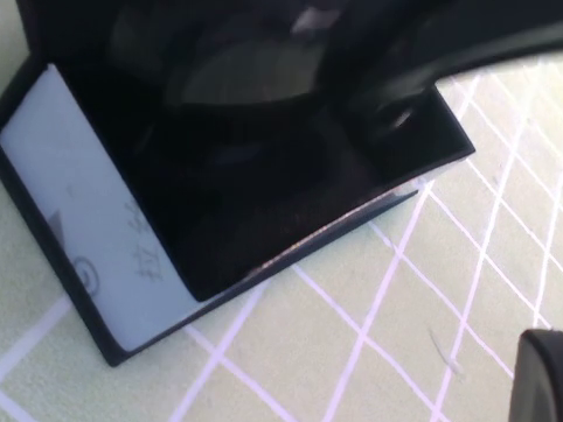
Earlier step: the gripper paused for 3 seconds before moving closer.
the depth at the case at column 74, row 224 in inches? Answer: 6.6 inches.
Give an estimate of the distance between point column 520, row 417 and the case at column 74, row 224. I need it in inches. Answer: 4.2 inches.
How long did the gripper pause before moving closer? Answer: 3 seconds
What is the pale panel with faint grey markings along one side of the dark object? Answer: A whitish strip, possibly a label
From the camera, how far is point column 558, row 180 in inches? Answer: 15.4 inches.
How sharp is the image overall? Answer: Somewhat soft and blurry
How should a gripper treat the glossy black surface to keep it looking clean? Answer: Hold it gently by its edges to avoid scratches and smudges.
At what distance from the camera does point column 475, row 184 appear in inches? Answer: 12.8 inches.
